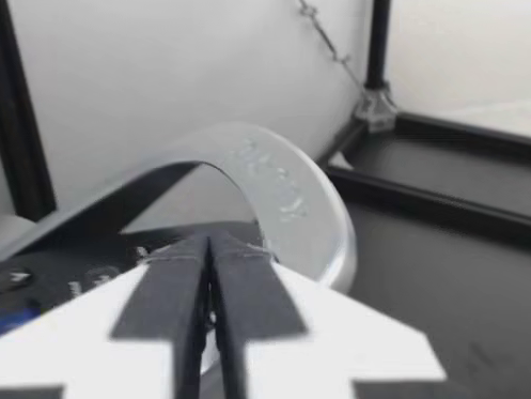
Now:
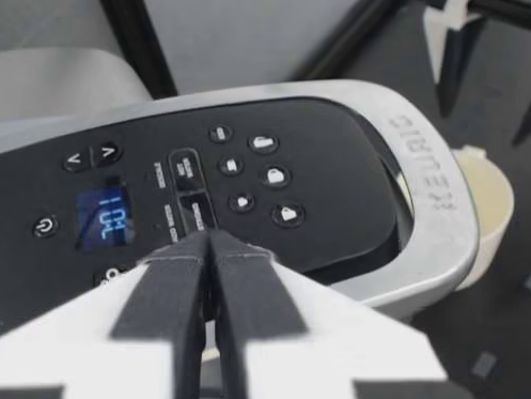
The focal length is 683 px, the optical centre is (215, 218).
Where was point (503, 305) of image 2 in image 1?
out of view
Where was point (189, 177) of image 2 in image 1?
hidden
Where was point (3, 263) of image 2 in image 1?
out of view
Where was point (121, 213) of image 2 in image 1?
hidden
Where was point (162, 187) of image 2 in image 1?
hidden
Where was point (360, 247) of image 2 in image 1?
hidden
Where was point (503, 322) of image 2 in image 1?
out of view
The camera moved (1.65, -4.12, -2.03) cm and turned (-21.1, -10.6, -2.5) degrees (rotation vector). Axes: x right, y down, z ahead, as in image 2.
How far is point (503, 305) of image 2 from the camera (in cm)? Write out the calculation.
Match in image 1: out of view, so can't triangulate
Depth by eye ≈ 48.9 cm
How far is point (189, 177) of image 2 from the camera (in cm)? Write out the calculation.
Match in image 1: hidden, so can't triangulate
Depth by eye ≈ 22.8 cm
